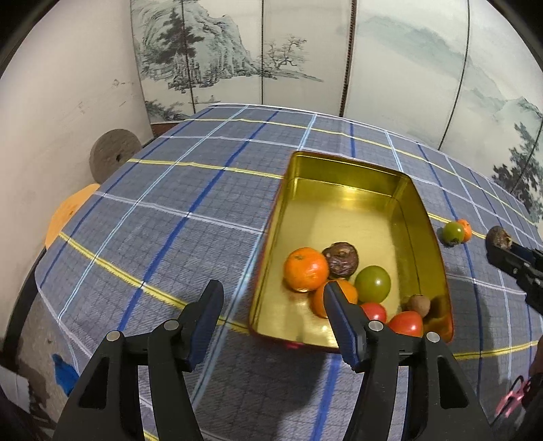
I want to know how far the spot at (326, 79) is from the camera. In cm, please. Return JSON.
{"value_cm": 70.4}
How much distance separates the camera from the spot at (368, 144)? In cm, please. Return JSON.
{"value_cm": 40.5}
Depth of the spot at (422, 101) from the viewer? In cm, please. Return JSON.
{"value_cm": 57.1}
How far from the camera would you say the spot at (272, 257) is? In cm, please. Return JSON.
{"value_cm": 21.4}
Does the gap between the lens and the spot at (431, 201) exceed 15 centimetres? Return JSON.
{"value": true}
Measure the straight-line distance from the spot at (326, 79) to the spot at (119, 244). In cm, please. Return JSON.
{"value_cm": 93.3}
